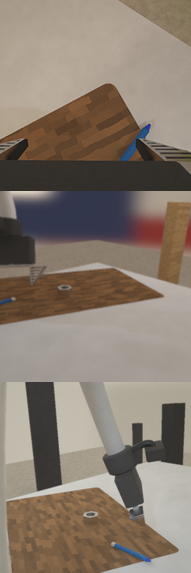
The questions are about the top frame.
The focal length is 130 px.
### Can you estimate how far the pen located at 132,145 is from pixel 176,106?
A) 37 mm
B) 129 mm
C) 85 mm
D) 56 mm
C

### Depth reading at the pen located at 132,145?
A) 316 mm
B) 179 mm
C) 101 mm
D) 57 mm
B

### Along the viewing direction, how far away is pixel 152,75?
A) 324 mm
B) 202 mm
B

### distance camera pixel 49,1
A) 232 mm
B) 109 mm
A

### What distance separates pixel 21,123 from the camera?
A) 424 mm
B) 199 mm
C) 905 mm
B

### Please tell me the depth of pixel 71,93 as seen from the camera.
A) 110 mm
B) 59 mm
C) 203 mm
C

